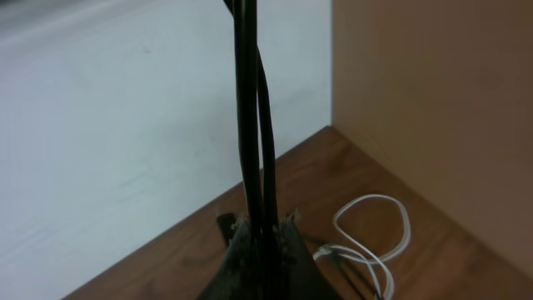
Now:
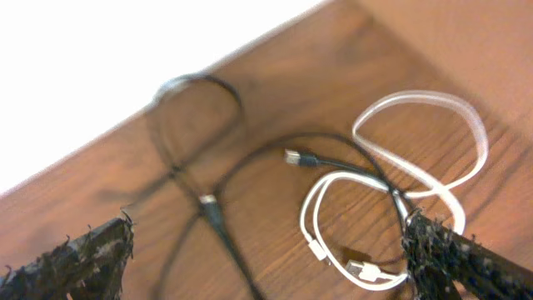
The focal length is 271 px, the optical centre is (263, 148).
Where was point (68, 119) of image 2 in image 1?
[172, 209]
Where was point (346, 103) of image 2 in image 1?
[335, 200]
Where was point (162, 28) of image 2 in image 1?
[228, 160]
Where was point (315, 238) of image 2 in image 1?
hidden
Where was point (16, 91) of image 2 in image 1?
[156, 196]
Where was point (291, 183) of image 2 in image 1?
hidden
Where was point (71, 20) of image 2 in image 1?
[189, 162]
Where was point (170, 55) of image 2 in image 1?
[230, 172]
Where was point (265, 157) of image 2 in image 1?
hidden
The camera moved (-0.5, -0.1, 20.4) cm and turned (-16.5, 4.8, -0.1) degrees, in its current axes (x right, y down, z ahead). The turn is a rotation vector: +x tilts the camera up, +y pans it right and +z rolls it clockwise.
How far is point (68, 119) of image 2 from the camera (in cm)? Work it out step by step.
Match in image 1: (172, 209)
Lens distortion: small
With the camera's turn undone = (172, 209) rotated by (16.5, -4.8, 0.1) degrees = (148, 130)
Disparity in x = 148 - 68 = 80 px
Pixels from centre = 148 - 263 = -115 px
Depth = (focal length * move right - pixels from centre * move ahead) / disparity = (271 * (-0.5) - (-115) * 20.4) / 80 = (-135.5 - (-2346)) / 80 = 2210.5 / 80 = 27.6 cm
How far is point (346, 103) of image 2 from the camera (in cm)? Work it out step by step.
Match in image 1: (335, 200)
Lens distortion: small
With the camera's turn undone = (335, 200) rotated by (16.5, -4.8, 0.1) degrees = (310, 121)
Disparity in x = 310 - 346 = -36 px
Pixels from centre = 310 - 263 = 47 px
Depth = (focal length * move right - pixels from centre * move ahead) / disparity = (271 * (-0.5) - 47 * 20.4) / (-36) = (-135.5 - 958.8) / (-36) = -1094.3 / (-36) = 30.4 cm
